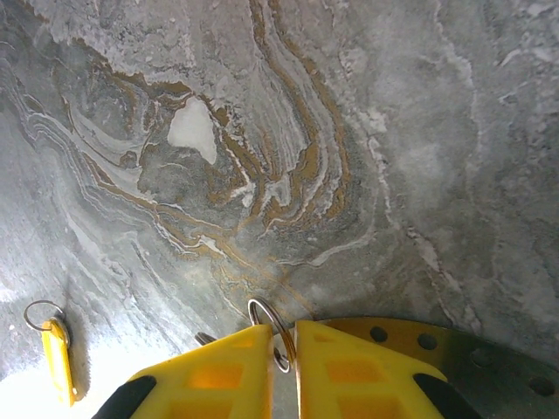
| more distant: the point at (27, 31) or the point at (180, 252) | The point at (27, 31). |
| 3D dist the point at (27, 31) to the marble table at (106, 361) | 148 millimetres. |
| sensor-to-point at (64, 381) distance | 170 millimetres. |
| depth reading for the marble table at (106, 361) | 155 millimetres. |
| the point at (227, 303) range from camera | 112 millimetres. |
